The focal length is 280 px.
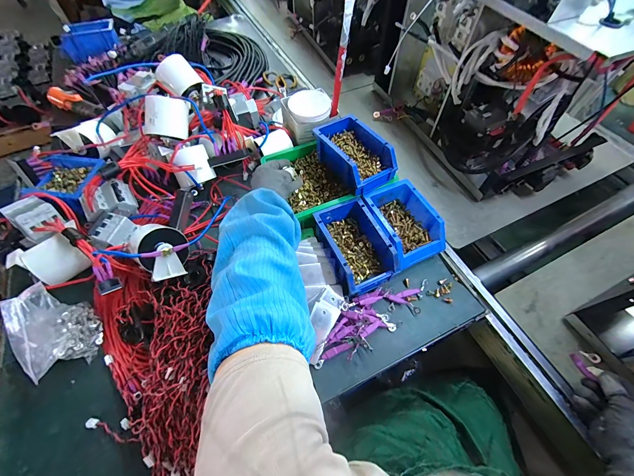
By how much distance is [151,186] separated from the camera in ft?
1.839

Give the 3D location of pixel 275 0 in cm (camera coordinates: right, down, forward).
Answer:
(-18.5, -105.0, 123.2)

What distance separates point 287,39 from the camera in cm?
105.5

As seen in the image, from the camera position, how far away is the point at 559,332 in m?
0.501

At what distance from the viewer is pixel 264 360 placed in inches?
8.96

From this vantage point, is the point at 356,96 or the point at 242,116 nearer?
the point at 242,116

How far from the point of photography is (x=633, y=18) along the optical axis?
0.412 m

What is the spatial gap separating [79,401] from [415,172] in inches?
31.02

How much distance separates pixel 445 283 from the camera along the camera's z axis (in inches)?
20.52

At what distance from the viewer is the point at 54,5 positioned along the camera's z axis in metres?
1.404

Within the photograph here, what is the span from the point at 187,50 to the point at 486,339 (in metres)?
1.033

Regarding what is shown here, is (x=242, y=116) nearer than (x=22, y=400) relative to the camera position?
No

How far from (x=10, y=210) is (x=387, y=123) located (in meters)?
0.853

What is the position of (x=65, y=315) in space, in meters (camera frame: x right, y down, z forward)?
(-0.413, 0.128, 0.458)

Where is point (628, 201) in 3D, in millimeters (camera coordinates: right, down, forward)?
(764, -89, 684)

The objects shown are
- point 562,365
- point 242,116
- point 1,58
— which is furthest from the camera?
point 1,58

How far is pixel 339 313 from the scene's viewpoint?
469mm

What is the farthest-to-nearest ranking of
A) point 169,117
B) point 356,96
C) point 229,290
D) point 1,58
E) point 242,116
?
point 1,58
point 356,96
point 242,116
point 169,117
point 229,290

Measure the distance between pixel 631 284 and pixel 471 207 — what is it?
28.3 centimetres

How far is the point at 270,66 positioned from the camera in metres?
0.927

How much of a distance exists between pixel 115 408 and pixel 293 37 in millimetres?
1229

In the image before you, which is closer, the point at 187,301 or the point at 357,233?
the point at 187,301

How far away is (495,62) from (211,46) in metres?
0.846
